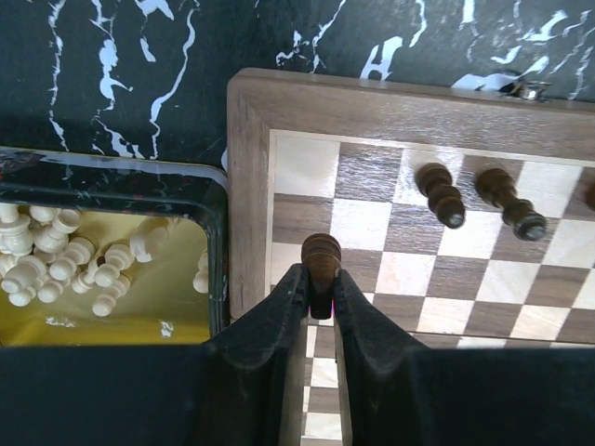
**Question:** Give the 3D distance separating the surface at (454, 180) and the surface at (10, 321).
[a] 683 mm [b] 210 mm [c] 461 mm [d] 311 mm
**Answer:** d

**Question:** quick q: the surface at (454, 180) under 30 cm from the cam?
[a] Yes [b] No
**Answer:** a

